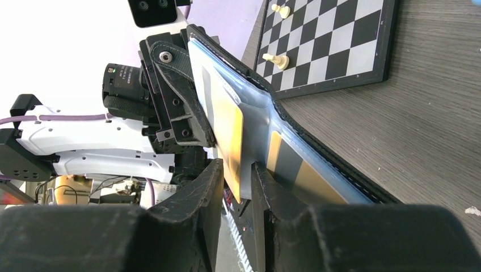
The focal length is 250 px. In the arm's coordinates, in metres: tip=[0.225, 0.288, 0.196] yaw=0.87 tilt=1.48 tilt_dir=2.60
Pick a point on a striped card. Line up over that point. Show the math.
Striped card: at (289, 164)
Where the gripper would land: (411, 200)
Offset right in the picture ≈ 0.044 m (as if seen from straight overhead; perspective puts the point's pixel left of the landing spot)
Offset up in the picture ≈ -0.015 m (as if seen from straight overhead; perspective puts the point's pixel above the landing spot)
Picture right, in the arm's axes = (cos(yaw), sin(yaw)) = (cos(0.87), sin(0.87)) = (0.645, 0.764)
Picture up, in the arm's axes = (-sin(yaw), cos(yaw)) = (-0.764, 0.645)
Move = offset right * picture right + offset up * picture up = 0.044 * (0.645, 0.764) + (-0.015) * (-0.764, 0.645) = (0.040, 0.024) m
Goal = tip + move = (0.225, 0.288) + (0.040, 0.024) = (0.265, 0.312) m
Distance to move = sqrt(0.040^2 + 0.024^2) = 0.047 m
Lined up already (within 0.02 m)? 0.047 >= 0.02, so no
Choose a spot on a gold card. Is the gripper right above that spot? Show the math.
Gold card: at (227, 127)
Where the gripper would land: (411, 200)
Offset right in the picture ≈ 0.015 m (as if seen from straight overhead; perspective puts the point's pixel left of the landing spot)
Offset up in the picture ≈ 0.015 m
Picture right, in the arm's axes = (cos(yaw), sin(yaw)) = (cos(0.87), sin(0.87)) = (0.645, 0.764)
Picture up, in the arm's axes = (-sin(yaw), cos(yaw)) = (-0.764, 0.645)
Move = offset right * picture right + offset up * picture up = 0.015 * (0.645, 0.764) + 0.015 * (-0.764, 0.645) = (-0.002, 0.021) m
Goal = tip + move = (0.225, 0.288) + (-0.002, 0.021) = (0.223, 0.309) m
Distance to move = sqrt((-0.002)^2 + 0.021^2) = 0.021 m
Lined up (within 0.02 m)? 0.021 >= 0.02, so no
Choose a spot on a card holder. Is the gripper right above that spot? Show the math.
Card holder: at (258, 110)
Where the gripper would land: (411, 200)
Offset right in the picture ≈ 0.041 m (as if seen from straight overhead; perspective puts the point's pixel left of the landing spot)
Offset up in the picture ≈ 0.011 m
Picture right, in the arm's axes = (cos(yaw), sin(yaw)) = (cos(0.87), sin(0.87)) = (0.645, 0.764)
Picture up, in the arm's axes = (-sin(yaw), cos(yaw)) = (-0.764, 0.645)
Move = offset right * picture right + offset up * picture up = 0.041 * (0.645, 0.764) + 0.011 * (-0.764, 0.645) = (0.018, 0.038) m
Goal = tip + move = (0.225, 0.288) + (0.018, 0.038) = (0.243, 0.326) m
Distance to move = sqrt(0.018^2 + 0.038^2) = 0.042 m
Lined up (within 0.02 m)? 0.042 >= 0.02, so no
